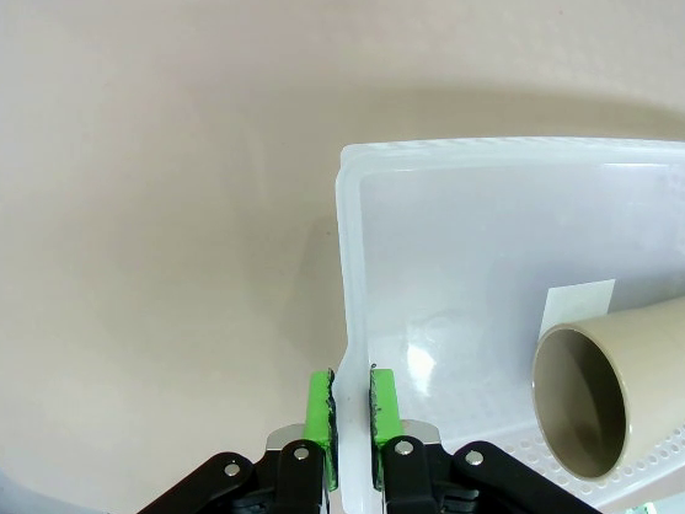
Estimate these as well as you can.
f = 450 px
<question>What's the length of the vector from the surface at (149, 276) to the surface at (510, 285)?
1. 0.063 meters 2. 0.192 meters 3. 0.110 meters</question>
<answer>2</answer>
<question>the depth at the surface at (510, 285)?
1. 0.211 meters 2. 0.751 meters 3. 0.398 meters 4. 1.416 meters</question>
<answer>1</answer>
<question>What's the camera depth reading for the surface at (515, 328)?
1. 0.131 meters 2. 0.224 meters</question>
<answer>2</answer>
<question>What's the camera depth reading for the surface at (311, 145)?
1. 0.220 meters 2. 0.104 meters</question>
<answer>1</answer>
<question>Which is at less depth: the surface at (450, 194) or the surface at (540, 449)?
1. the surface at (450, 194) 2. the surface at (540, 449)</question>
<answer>1</answer>
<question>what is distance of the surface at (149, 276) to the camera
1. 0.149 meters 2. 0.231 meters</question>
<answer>2</answer>
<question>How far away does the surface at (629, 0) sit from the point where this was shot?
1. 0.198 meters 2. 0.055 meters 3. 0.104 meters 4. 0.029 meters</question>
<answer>1</answer>
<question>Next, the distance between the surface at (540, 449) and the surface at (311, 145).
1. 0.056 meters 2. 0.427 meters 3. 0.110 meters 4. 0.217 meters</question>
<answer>4</answer>
